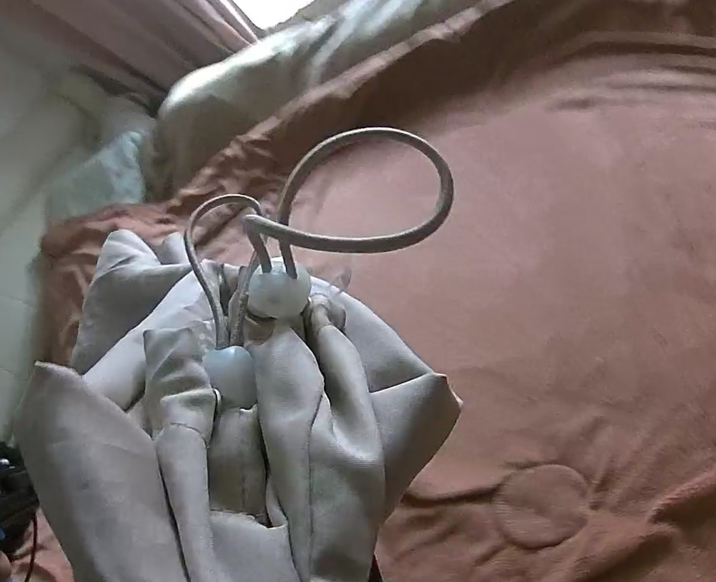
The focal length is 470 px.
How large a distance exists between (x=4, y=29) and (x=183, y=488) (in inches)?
83.48

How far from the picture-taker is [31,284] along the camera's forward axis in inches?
44.84

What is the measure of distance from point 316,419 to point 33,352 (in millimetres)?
1294

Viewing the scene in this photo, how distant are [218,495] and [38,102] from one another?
6.488 ft

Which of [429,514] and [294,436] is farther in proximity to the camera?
[429,514]

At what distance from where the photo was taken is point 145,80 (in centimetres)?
154.4

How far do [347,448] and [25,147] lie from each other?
5.848 feet

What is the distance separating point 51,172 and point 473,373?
1.60m

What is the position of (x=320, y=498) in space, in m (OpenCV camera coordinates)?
(-0.006, 0.035, 0.076)

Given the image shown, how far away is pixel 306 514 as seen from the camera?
74 millimetres

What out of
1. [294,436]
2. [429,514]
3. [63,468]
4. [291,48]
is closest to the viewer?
[63,468]

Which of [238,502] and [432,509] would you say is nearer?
[238,502]

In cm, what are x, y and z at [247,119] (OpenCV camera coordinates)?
(-25.0, -42.6, 109.3)

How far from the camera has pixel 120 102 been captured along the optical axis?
152.1 cm

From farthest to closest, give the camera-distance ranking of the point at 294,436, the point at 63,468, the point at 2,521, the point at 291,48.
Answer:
the point at 291,48, the point at 2,521, the point at 294,436, the point at 63,468

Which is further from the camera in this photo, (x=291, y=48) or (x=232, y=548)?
(x=291, y=48)

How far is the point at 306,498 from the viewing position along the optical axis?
75mm

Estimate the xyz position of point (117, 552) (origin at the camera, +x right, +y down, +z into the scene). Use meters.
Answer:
(-0.033, 0.036, 0.053)

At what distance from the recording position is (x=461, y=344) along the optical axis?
368mm

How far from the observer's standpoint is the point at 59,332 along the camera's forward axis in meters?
1.01

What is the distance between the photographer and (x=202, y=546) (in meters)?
0.06

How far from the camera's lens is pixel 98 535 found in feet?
0.17

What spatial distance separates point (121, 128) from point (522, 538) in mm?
1671
